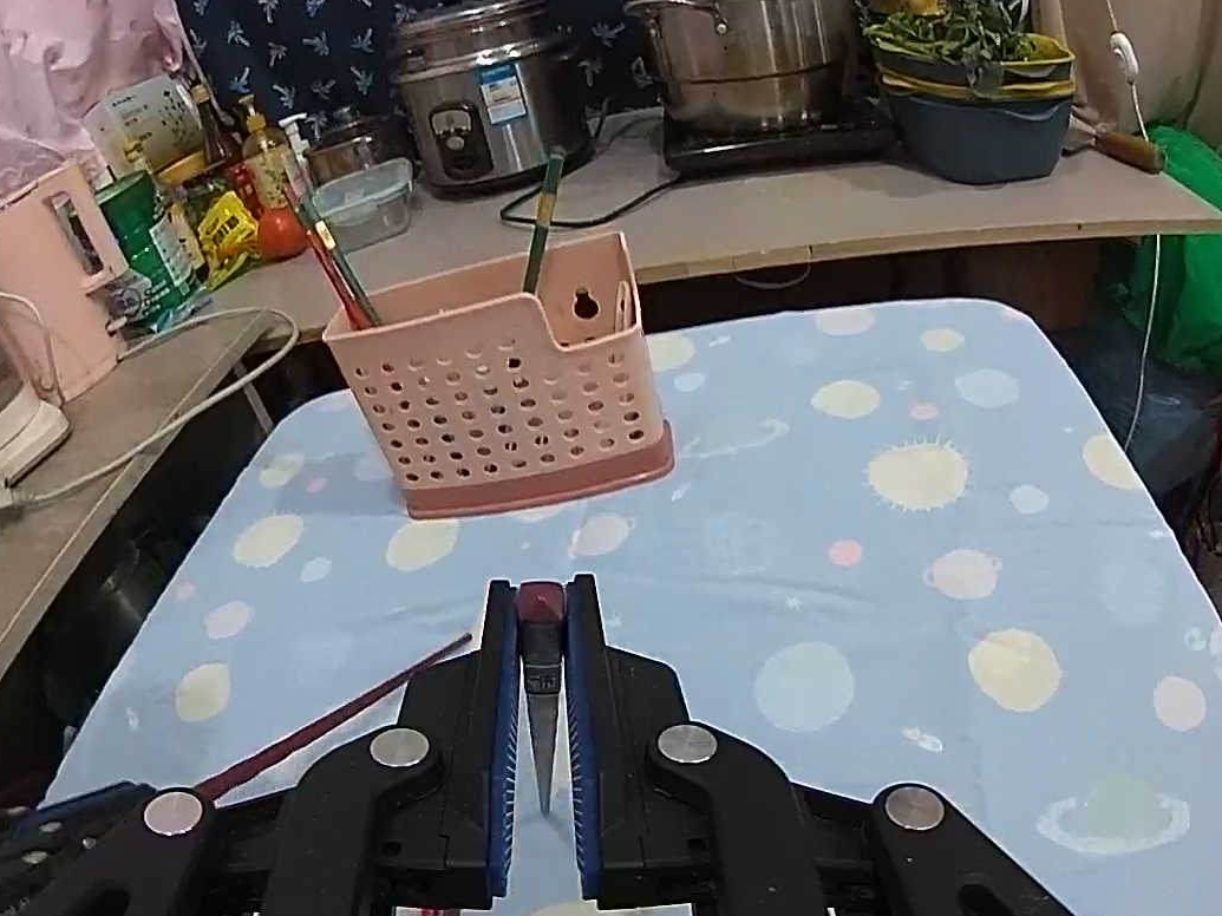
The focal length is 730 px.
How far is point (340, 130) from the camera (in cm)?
111.8
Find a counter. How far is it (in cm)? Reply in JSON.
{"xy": [777, 198], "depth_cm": 72.9}
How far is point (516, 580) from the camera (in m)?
0.426
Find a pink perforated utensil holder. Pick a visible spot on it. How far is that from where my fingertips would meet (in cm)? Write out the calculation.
Where the fingertips would meet: at (551, 625), depth ≈ 12.9 cm
Pink perforated utensil holder: at (505, 387), depth ≈ 43.4 cm
Ahead = object depth - fingertip depth = 43.4 - 12.9 = 30.5 cm
Right of the fingertips ≈ -2.4 cm
Down from the fingertips ≈ -5.8 cm
Straight-line distance = sqrt(ahead^2 + right^2 + down^2) = sqrt(30.5^2 + (-2.4)^2 + (-5.8)^2) = 31.1 cm
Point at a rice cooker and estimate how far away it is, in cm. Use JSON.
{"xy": [488, 92], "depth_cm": 86.9}
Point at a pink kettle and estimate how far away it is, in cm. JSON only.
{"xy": [51, 269], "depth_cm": 68.1}
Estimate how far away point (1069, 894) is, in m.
0.184
